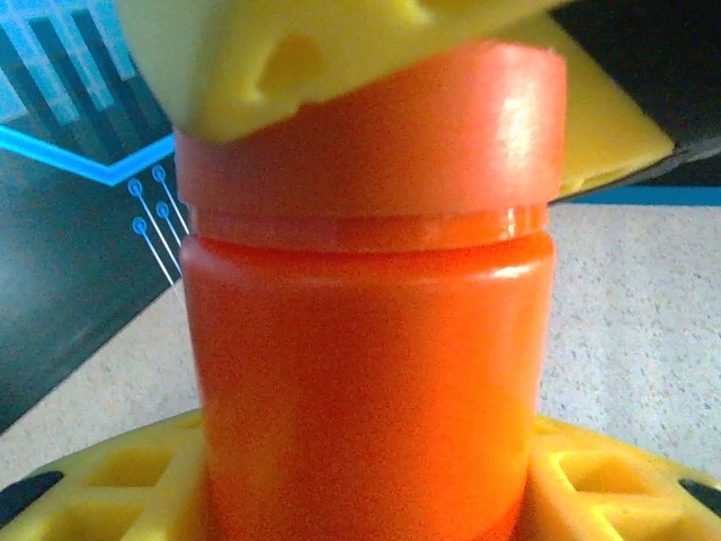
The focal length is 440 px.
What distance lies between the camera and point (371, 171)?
1.68 inches

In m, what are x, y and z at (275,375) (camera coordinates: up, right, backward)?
(-0.012, -0.010, -0.049)

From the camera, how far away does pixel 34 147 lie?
0.40 metres

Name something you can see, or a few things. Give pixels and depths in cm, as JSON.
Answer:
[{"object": "orange bottle", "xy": [366, 339], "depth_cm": 4.6}]

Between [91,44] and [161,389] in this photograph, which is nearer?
[161,389]

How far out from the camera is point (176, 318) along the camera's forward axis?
48.7 cm

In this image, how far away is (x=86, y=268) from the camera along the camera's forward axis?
448 millimetres

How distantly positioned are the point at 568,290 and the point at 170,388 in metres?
0.37

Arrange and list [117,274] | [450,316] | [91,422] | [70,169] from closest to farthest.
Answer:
1. [450,316]
2. [91,422]
3. [70,169]
4. [117,274]

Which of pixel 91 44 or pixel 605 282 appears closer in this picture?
pixel 605 282

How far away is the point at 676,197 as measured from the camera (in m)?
0.50

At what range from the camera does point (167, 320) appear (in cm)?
48.6

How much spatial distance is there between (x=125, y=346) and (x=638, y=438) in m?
0.47

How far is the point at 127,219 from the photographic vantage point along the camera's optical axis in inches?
19.16

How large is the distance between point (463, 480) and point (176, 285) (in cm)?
54.4

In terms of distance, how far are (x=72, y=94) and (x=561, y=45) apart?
1.660 ft

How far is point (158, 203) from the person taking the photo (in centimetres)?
51.9

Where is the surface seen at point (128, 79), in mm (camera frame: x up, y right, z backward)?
(208, -253, -474)
